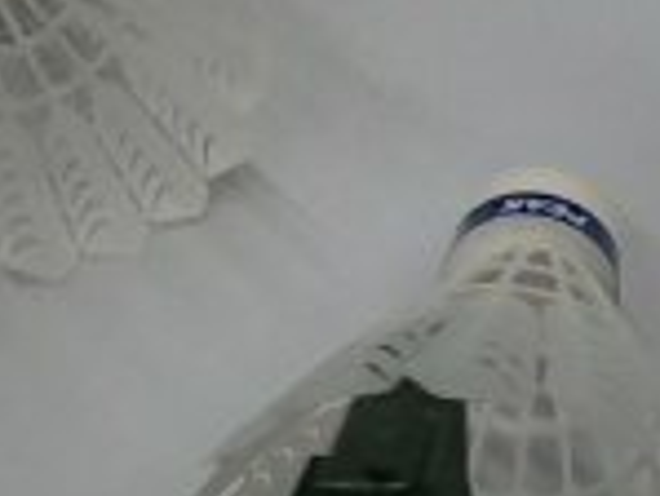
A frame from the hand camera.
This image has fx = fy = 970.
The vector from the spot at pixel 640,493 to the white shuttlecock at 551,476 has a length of 1.0 centimeters.
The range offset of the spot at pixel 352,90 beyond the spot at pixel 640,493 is 8.6 centimeters.
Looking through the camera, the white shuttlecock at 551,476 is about 10.5 centimeters away.
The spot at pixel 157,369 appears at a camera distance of 15.8 centimeters.
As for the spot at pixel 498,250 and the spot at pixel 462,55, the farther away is the spot at pixel 462,55.
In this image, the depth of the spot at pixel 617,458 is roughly 10.4 centimeters.
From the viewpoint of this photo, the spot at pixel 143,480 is 14.7 centimeters away.
